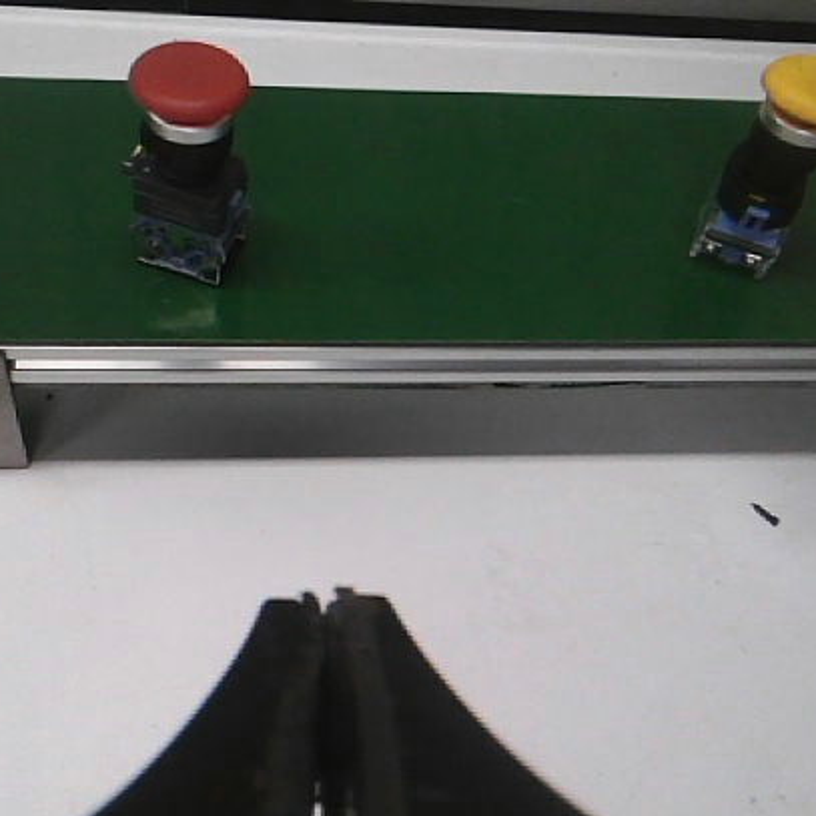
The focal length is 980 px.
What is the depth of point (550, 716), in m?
0.347
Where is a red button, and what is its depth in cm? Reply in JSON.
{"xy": [189, 81], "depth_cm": 30.5}
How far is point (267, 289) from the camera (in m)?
0.359
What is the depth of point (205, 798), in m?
0.074
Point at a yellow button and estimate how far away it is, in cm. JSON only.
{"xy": [812, 89], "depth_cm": 33.8}
